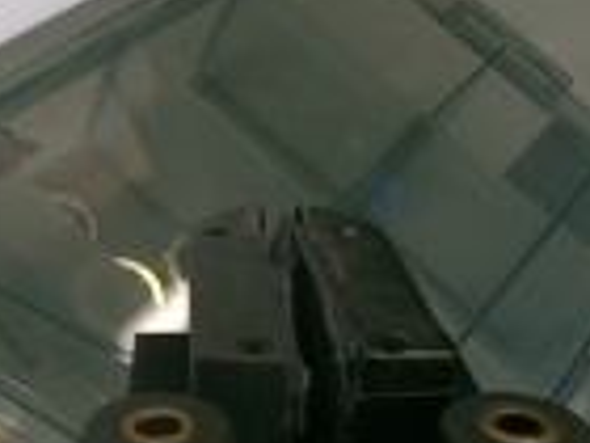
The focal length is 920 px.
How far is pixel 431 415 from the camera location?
0.08 meters

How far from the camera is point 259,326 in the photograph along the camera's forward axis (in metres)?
0.09

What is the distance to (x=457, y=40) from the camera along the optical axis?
27.8 cm

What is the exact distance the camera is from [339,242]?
10.2cm

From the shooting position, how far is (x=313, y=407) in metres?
0.09

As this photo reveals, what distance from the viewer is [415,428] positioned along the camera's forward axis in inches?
3.14

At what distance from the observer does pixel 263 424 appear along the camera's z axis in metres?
0.08
